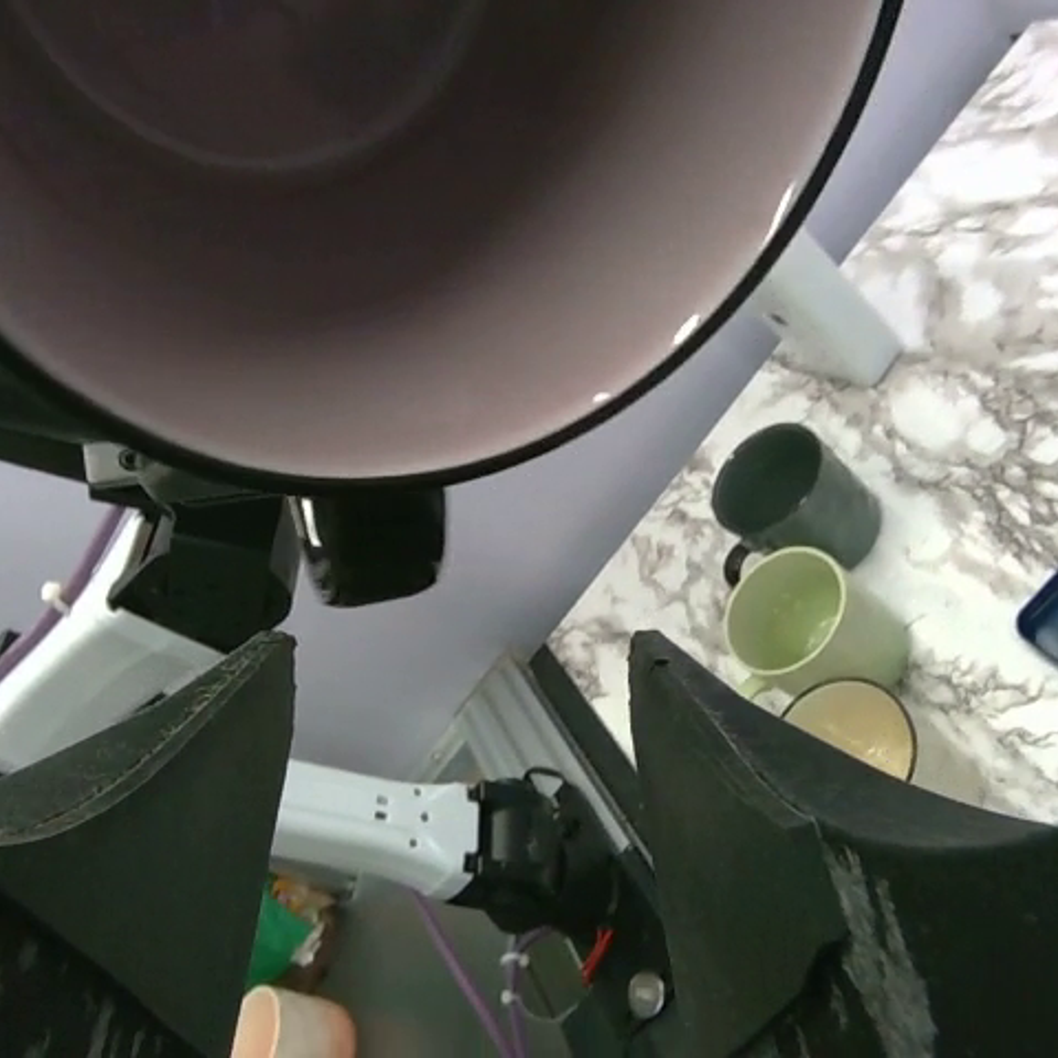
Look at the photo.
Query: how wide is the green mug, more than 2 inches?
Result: Yes.
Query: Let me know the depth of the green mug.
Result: By my estimate, the green mug is 22.6 inches from the camera.
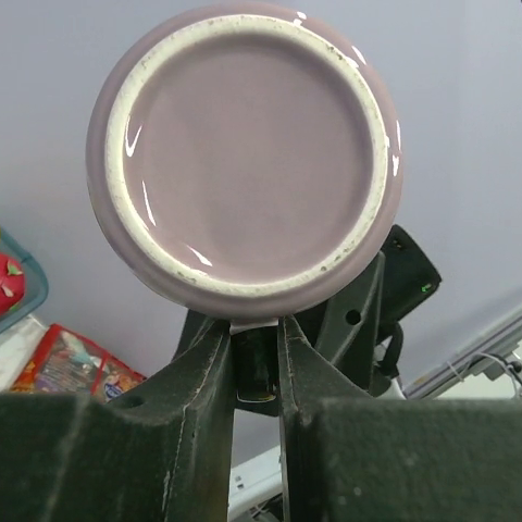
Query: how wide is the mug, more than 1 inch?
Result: Yes.
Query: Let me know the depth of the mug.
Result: By my estimate, the mug is 4.3 inches from the camera.
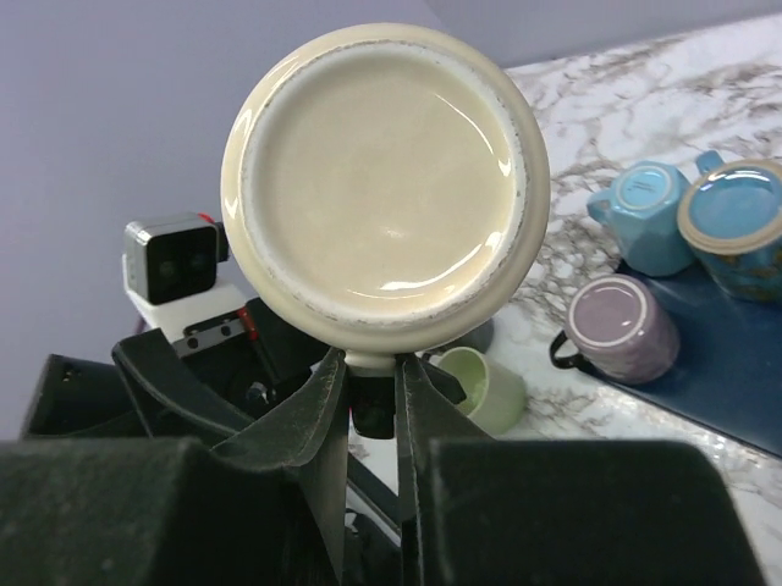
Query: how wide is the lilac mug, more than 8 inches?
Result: No.
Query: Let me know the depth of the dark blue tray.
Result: By my estimate, the dark blue tray is 17.0 inches from the camera.
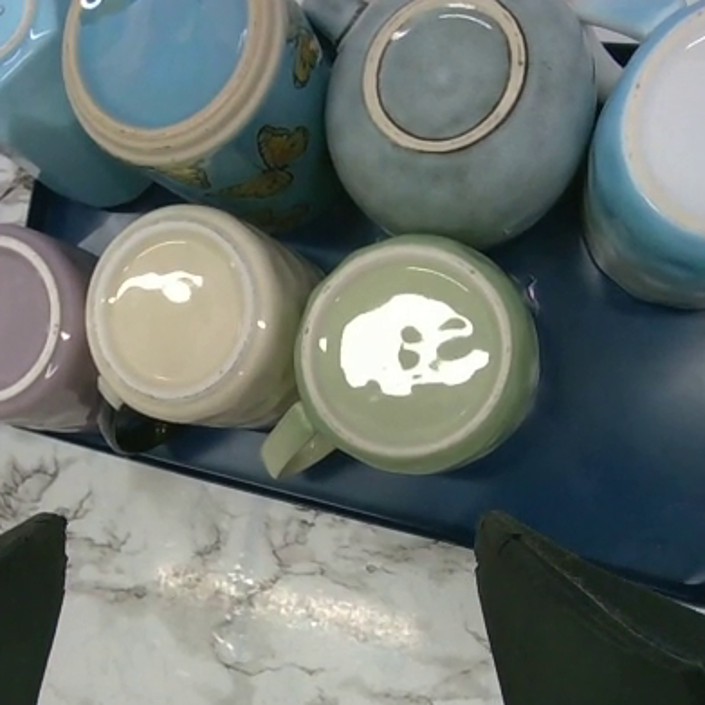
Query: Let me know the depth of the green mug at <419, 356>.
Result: By my estimate, the green mug at <419, 356> is 9.3 inches from the camera.
